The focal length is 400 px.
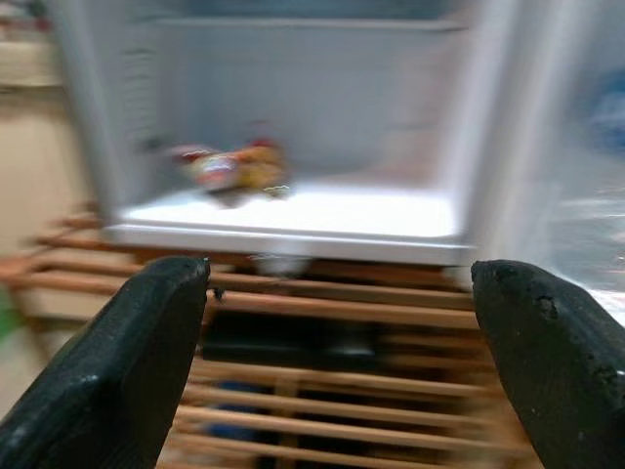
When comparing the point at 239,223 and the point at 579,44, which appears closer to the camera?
the point at 579,44

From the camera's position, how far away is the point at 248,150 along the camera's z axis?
1.504 feet

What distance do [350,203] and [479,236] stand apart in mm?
168

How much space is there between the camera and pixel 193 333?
0.289ft

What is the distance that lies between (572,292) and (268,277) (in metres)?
0.350

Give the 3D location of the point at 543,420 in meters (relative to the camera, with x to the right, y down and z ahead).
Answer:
(0.043, 0.035, 0.073)

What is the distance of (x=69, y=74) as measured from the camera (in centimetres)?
35.6

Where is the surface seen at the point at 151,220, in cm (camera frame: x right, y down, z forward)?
(-17.2, -1.0, 42.9)

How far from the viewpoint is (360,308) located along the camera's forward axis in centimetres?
39.6

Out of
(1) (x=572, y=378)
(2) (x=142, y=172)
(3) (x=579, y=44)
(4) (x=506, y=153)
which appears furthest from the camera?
(2) (x=142, y=172)

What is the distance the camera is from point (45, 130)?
867 mm

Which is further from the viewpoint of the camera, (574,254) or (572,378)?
(574,254)

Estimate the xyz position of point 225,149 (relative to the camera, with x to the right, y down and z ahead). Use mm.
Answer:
(-120, -113, 555)

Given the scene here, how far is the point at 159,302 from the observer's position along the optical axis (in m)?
0.071

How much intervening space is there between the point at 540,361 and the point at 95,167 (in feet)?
1.389

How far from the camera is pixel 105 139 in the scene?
388 millimetres

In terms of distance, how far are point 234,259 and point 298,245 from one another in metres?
0.073

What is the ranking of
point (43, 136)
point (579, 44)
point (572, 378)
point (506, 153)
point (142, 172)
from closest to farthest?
point (572, 378) → point (579, 44) → point (506, 153) → point (142, 172) → point (43, 136)

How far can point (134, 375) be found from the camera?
0.203 ft

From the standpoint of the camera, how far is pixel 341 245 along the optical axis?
40.4cm

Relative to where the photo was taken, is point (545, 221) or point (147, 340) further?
point (545, 221)

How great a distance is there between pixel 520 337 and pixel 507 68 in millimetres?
310
